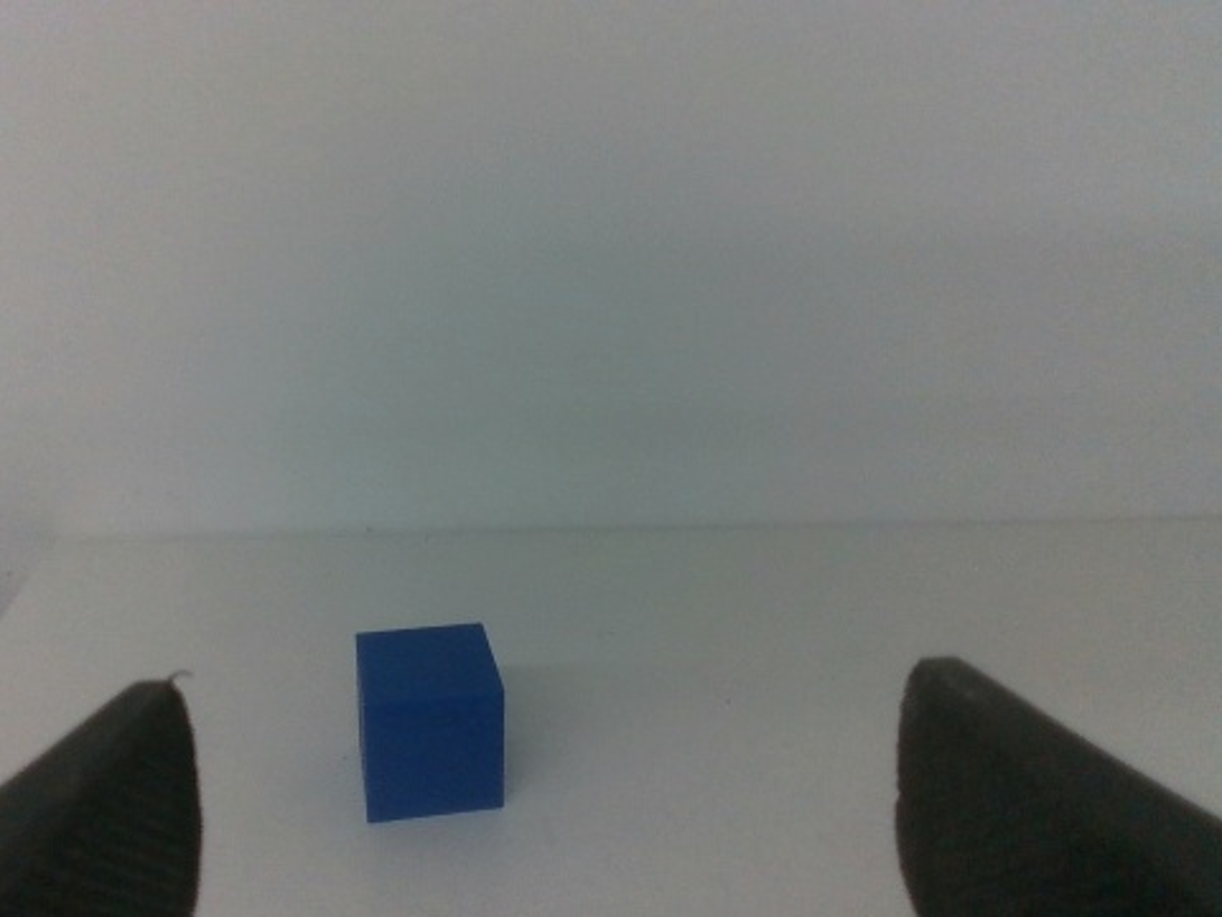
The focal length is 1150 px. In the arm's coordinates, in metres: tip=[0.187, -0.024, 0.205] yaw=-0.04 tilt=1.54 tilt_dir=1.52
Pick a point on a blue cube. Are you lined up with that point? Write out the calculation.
Blue cube: at (426, 671)
Where the gripper would land if it went straight down: below the image
Error right in the image ≈ -0.025 m
Error up in the image ≈ 0.260 m
Image right, in the arm's axes = (cos(yaw), sin(yaw)) = (cos(-0.04), sin(-0.04)) = (0.999, -0.040)
Image up, in the arm's axes = (-sin(yaw), cos(yaw)) = (0.040, 0.999)
Move = error right × image right + error up × image up = -0.025 × (0.999, -0.040) + 0.260 × (0.040, 0.999) = (-0.015, 0.261) m
New position = tip + move = (0.187, -0.024) + (-0.015, 0.261) = (0.172, 0.237) m
Length of the move = √((-0.015)² + 0.261²) = 0.261 m
Lined up (within 0.02 m)? 0.261 ≥ 0.02, so no
